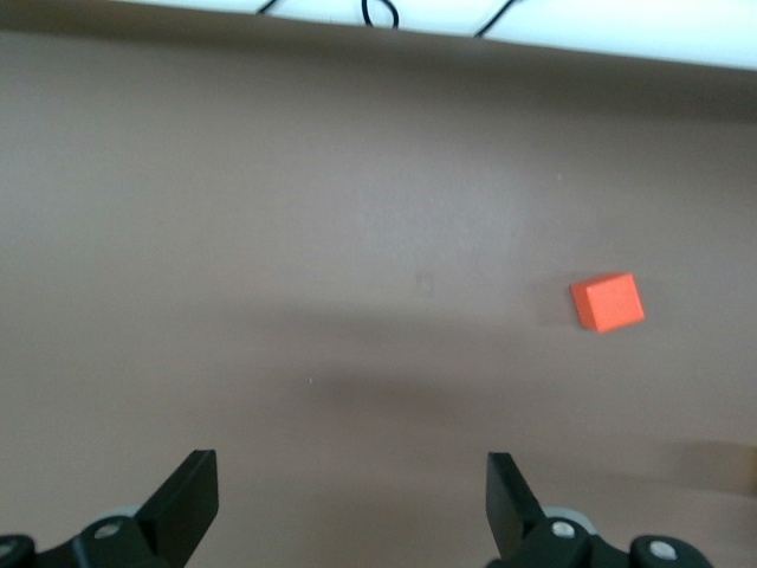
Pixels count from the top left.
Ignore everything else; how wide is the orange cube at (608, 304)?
6.2cm
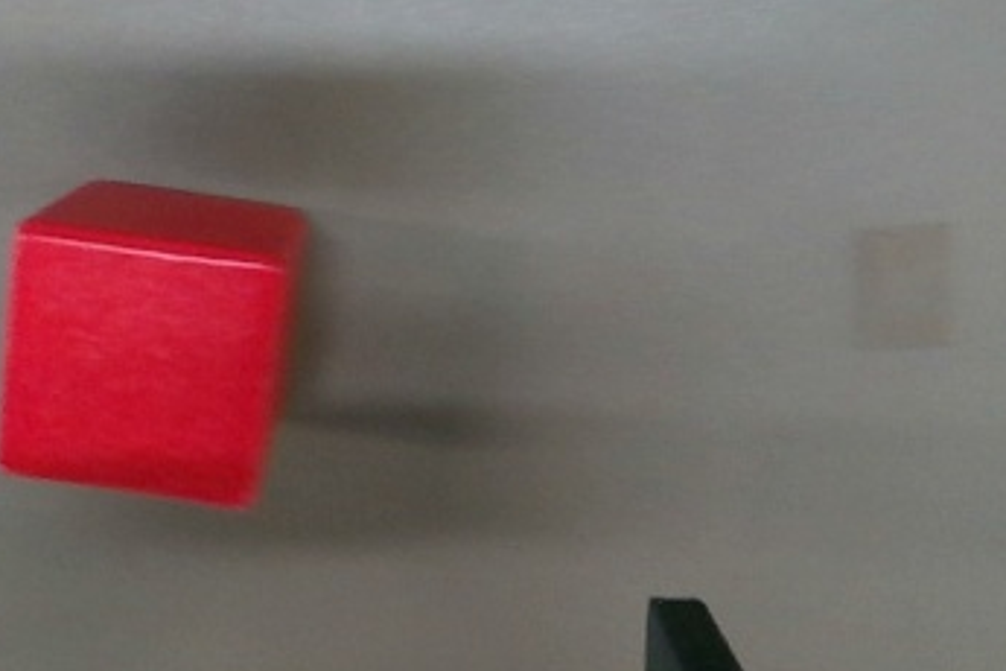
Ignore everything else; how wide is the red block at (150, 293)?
5.0cm
